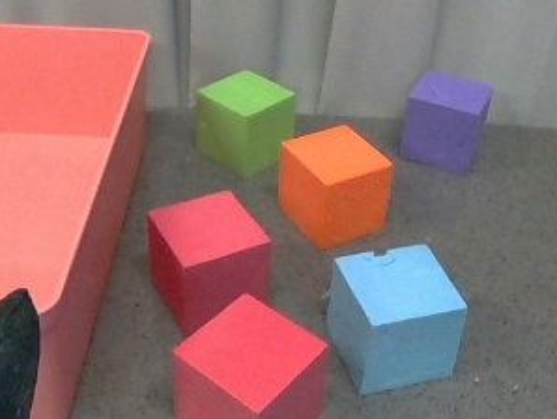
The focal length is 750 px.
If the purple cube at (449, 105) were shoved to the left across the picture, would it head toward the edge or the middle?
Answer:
the middle
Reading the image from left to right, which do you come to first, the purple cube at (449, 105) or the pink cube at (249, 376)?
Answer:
the pink cube
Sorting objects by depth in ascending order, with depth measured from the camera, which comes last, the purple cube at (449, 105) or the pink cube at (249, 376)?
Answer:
the purple cube
